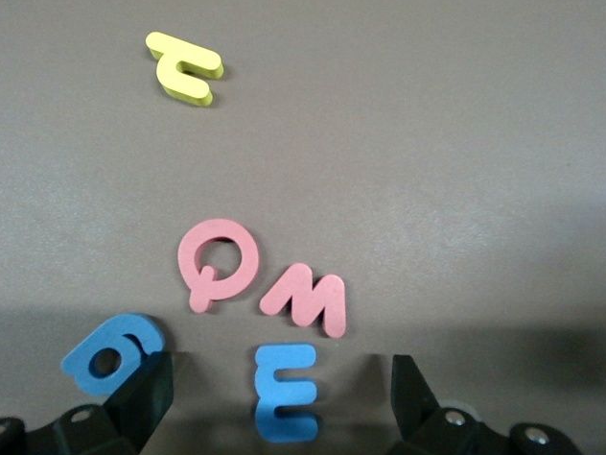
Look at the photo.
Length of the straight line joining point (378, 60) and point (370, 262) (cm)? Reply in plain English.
About 9.6 cm, straight-line.

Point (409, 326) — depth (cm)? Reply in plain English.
I'd say 15.7 cm.

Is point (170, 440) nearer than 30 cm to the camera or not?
yep

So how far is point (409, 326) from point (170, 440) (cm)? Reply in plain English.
It's about 10.7 cm.

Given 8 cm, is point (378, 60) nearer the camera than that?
nope

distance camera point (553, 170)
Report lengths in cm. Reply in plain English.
I'd say 17.3 cm.

